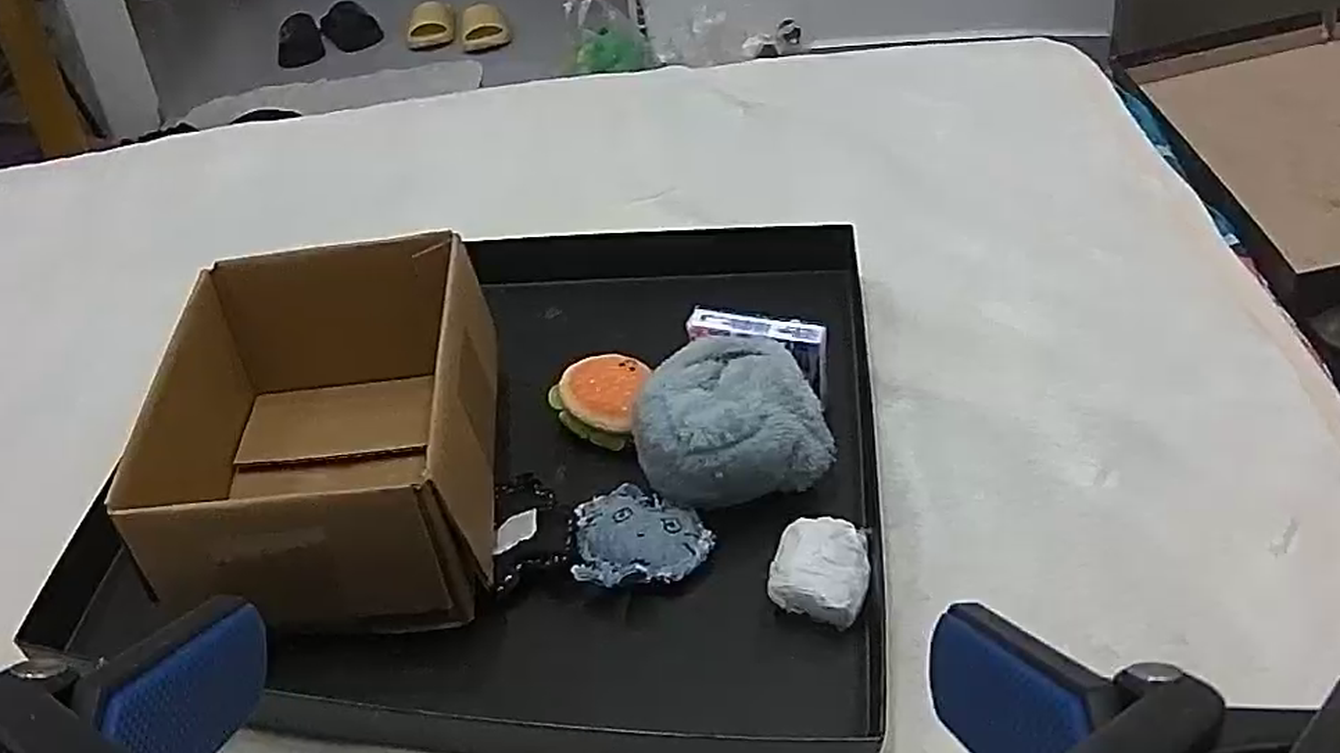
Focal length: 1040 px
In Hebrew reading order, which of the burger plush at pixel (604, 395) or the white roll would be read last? the burger plush
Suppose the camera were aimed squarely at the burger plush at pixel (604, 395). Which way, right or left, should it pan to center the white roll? right
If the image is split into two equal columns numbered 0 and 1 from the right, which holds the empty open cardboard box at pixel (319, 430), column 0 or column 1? column 1
